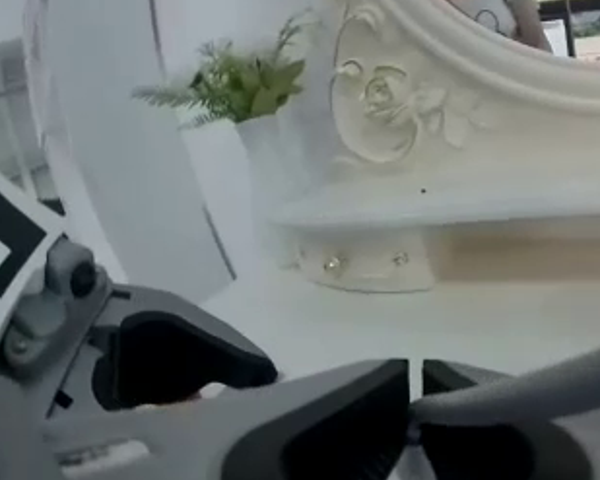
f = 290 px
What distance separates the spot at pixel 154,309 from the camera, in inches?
Approximately 7.2 inches.

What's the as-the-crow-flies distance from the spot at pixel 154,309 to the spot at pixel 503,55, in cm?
Approximately 33.7 centimetres.

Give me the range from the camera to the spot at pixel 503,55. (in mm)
Approximately 190 millimetres.

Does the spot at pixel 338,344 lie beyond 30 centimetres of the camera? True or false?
false

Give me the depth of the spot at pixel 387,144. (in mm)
Maybe 327 millimetres.

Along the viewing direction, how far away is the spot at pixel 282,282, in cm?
38.7 centimetres.

